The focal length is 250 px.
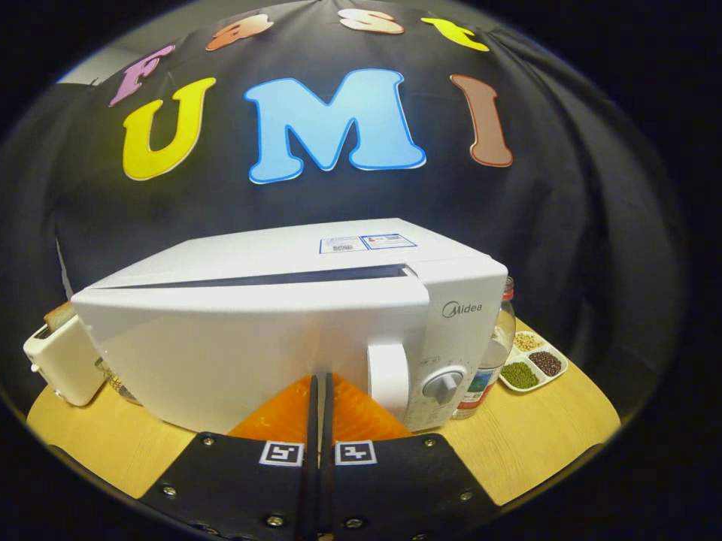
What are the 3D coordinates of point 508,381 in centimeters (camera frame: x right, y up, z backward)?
(23.4, -18.7, -29.2)

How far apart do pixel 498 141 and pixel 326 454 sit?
64.9cm

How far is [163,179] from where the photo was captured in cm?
39.1

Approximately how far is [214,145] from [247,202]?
0.576 ft

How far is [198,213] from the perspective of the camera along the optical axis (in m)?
0.43

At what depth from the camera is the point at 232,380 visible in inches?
5.53

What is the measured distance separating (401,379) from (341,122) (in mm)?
484

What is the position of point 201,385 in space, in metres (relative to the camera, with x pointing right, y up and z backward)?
(-0.123, -0.105, -0.143)

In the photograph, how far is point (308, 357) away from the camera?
13.3cm

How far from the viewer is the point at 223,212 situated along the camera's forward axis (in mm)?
435

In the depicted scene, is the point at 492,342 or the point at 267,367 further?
the point at 492,342

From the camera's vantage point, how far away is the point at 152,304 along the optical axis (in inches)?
4.44

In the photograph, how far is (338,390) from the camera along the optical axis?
0.384 ft

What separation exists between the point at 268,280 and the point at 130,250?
60.1cm

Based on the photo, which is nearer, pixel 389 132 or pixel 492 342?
pixel 492 342

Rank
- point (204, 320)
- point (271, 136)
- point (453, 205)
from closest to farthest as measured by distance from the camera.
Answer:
1. point (204, 320)
2. point (271, 136)
3. point (453, 205)

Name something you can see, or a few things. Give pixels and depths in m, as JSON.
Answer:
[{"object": "handle", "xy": [388, 378], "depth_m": 0.116}, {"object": "white microwave door", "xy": [229, 361], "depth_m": 0.132}]

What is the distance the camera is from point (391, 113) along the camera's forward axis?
39.4 centimetres
